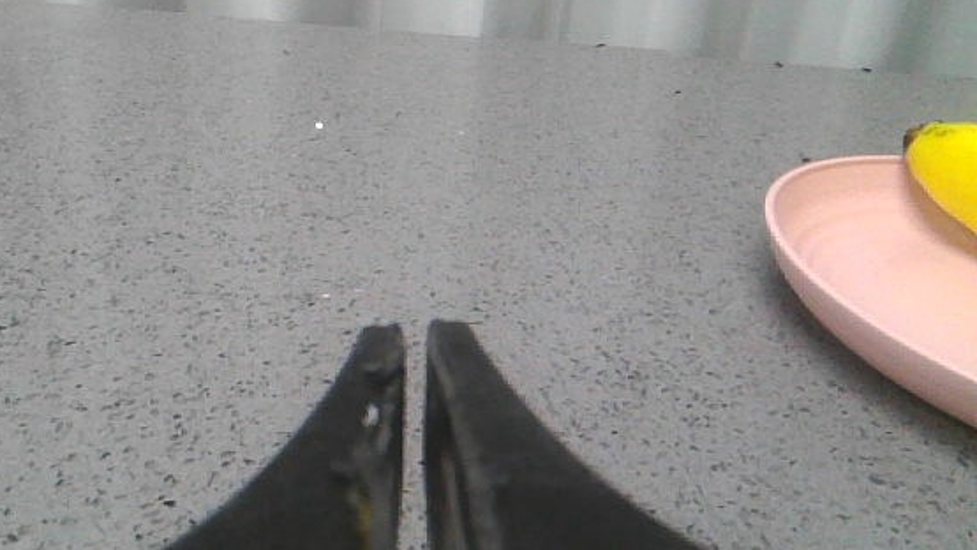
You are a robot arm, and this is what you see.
### Suppose two grippers wait at opposite side edges of the image. Which one, left or right, has the longer reach to the shallow round pale-pink plate at (868,251)?
left

### From the camera's view, does the curved glossy yellow banana at (939,148) add to the count of things on the gripper's right side?
yes

